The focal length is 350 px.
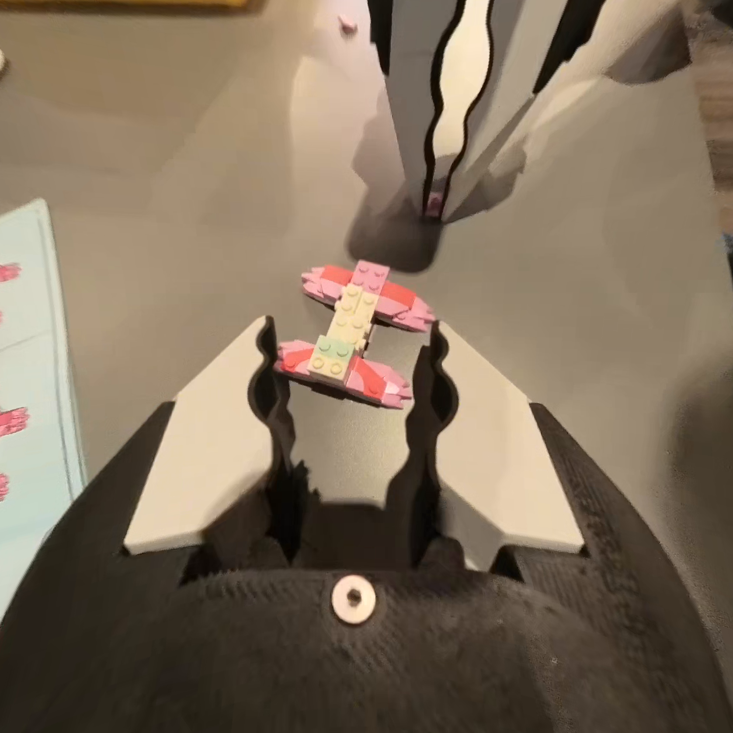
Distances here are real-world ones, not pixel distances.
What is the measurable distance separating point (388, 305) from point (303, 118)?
15.6cm

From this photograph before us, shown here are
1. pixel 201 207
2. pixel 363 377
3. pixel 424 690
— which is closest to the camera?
pixel 424 690

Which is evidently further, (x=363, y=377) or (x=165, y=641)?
(x=363, y=377)

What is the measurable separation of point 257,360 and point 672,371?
179 mm

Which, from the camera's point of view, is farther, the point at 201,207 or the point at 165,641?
the point at 201,207

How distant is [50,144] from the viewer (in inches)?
9.09

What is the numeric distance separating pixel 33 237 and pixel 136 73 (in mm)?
149

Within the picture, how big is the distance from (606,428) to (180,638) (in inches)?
6.64

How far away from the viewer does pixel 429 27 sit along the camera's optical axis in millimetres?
135

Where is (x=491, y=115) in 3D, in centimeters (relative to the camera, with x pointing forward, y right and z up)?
(14.8, 5.2, 10.7)

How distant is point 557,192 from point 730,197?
1263mm

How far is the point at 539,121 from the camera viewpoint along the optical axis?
0.213 metres

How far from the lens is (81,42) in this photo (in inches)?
10.48

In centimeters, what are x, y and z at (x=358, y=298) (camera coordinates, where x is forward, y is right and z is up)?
(16.3, -0.5, 3.2)

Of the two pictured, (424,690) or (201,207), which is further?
(201,207)

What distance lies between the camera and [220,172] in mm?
215

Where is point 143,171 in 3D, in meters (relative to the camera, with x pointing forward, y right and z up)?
(0.218, -0.144, 0.126)

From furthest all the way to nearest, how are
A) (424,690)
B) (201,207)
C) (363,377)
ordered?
(201,207) > (363,377) > (424,690)

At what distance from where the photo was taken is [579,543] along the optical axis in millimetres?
63

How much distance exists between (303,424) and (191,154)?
193 mm

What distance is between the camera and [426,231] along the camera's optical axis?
0.633ft

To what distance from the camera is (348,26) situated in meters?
0.247

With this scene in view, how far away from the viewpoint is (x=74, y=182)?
0.218 metres
